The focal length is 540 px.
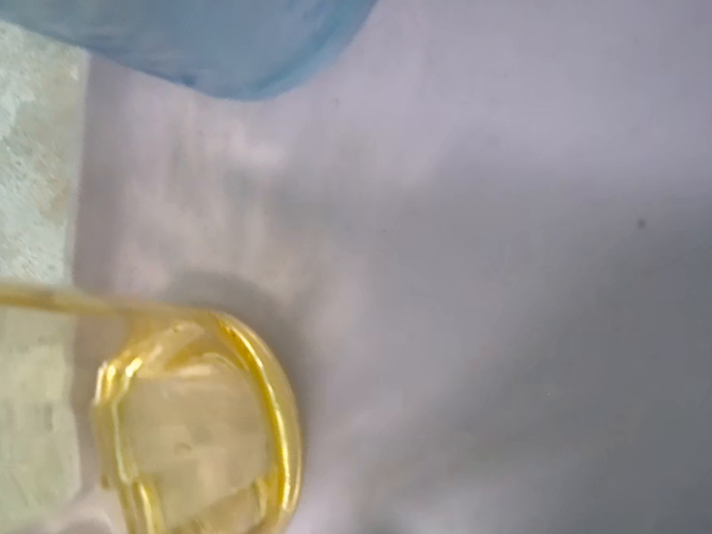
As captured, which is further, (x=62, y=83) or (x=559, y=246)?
(x=62, y=83)

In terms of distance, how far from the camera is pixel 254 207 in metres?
0.125

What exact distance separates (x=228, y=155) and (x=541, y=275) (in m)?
0.075

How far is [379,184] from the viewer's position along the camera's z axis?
0.109 m

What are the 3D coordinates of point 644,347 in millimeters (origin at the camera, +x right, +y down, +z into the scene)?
(47, 12, 84)

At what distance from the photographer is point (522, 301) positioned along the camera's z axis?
9.4 cm

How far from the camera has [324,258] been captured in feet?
0.377

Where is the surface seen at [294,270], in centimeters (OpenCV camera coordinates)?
(-1.2, 0.1, 11.9)

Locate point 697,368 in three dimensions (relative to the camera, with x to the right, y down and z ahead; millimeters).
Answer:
(53, 15, 80)

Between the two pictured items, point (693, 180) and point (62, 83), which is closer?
point (693, 180)

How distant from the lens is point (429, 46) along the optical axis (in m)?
0.106

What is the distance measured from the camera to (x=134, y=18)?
0.091m

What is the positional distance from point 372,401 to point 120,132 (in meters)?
0.097

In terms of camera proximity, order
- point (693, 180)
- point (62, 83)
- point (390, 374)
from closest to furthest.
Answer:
point (693, 180), point (390, 374), point (62, 83)

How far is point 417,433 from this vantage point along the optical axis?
0.102 meters

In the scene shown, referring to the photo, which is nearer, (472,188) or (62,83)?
(472,188)

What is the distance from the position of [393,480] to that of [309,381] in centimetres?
2.7

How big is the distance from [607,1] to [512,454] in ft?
0.237

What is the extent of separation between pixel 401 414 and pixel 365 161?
0.047 metres

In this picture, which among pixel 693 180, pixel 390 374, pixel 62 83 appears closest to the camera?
pixel 693 180

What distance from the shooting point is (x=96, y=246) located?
0.509 ft

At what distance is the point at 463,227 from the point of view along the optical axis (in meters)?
0.100

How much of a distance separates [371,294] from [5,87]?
13.8cm
